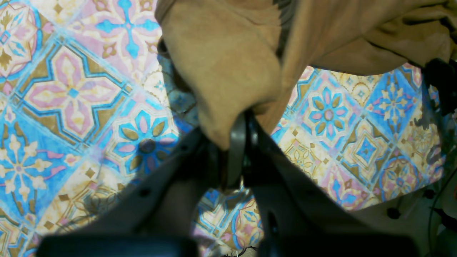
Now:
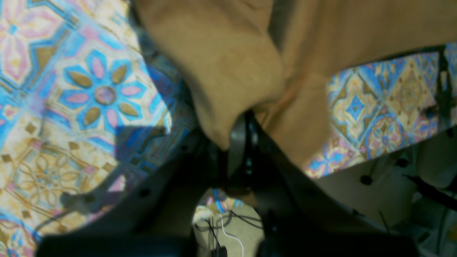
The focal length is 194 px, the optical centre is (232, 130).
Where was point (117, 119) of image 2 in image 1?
[154, 164]
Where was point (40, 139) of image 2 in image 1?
[97, 182]
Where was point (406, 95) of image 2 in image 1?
[418, 137]
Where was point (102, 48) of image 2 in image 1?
[147, 109]
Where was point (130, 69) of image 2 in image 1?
[167, 124]
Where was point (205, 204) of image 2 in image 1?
[224, 240]
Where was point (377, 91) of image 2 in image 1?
[387, 135]
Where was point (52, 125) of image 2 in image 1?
[106, 169]
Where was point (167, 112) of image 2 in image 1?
hidden
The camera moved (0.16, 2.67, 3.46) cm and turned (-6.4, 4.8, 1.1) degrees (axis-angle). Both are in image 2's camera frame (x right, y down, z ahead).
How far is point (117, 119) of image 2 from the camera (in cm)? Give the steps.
In image 1: (154, 164)
Lens distortion: small
With the camera's turn undone = (154, 164) rotated by (6.4, -4.8, -1.1) degrees = (136, 145)
Shift in y = 145 − 119 = 26 px
Pixels from centre = 145 − 130 = 15 px
Depth = (focal length × move down − pixels from centre × move ahead) / shift = (194 × 2.67 − 15 × 3.46) / 26 = (517.98 − 51.9) / 26 = 466.08 / 26 = 17.9 cm
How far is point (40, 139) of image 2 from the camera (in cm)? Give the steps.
In image 1: (97, 182)
Lens distortion: small
With the camera's turn undone = (97, 182) rotated by (6.4, -4.8, -1.1) degrees = (76, 165)
Shift in x = 76 − 40 = 36 px
Pixels from centre = 76 − 232 = -156 px
Depth = (focal length × move right − pixels from centre × move ahead) / shift = (194 × 0.16 − (-156) × 3.46) / 36 = (31.04 − (-539.76)) / 36 = 570.8 / 36 = 15.9 cm
